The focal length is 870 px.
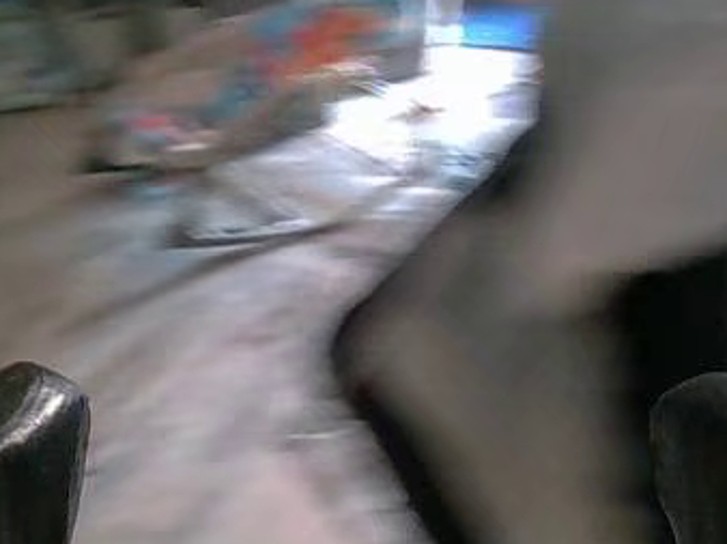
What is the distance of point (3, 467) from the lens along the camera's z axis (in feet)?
0.23

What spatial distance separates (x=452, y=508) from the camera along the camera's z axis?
0.35 metres

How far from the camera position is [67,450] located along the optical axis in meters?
0.09

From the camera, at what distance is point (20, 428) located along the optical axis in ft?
0.25
